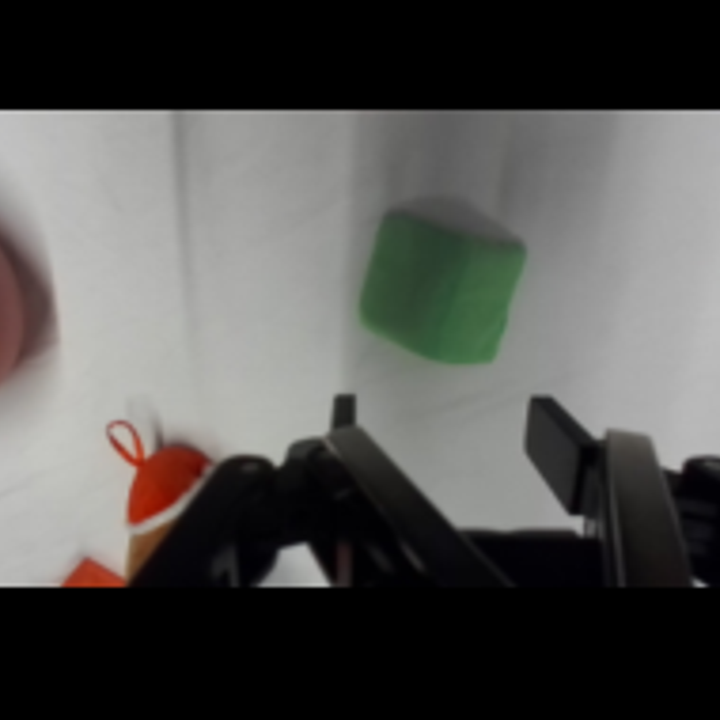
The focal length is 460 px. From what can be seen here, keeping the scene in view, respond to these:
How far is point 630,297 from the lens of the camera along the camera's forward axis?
31.7 centimetres

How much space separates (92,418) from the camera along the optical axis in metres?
0.351

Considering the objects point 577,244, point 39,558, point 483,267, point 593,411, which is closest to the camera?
point 483,267

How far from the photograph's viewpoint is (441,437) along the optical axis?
0.348 metres

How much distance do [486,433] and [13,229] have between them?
14.48 inches

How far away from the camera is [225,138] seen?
0.294 metres

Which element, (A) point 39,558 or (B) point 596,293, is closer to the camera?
(B) point 596,293

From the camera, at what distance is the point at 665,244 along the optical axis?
0.307 meters

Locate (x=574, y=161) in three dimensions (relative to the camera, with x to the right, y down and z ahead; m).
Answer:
(0.137, -0.128, 0.293)

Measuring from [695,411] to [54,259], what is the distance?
1.549 feet

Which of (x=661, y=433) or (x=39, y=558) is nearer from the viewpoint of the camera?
(x=661, y=433)

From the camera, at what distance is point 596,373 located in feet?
1.088

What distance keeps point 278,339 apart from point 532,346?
0.181 m

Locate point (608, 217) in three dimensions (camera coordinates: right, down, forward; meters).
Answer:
(0.163, -0.094, 0.303)

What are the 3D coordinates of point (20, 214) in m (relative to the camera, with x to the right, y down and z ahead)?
(-0.233, -0.101, 0.311)

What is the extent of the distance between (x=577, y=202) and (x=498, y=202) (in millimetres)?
52

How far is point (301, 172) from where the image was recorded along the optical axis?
29.9 cm

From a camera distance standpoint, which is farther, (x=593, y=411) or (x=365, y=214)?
(x=593, y=411)

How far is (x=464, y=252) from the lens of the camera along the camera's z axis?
27.2 centimetres

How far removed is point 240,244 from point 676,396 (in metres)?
0.329

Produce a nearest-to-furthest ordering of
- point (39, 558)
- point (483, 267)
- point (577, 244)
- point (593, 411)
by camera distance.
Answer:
point (483, 267) → point (577, 244) → point (593, 411) → point (39, 558)

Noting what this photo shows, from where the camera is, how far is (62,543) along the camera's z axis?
0.383m

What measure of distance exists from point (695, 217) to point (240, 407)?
338 mm
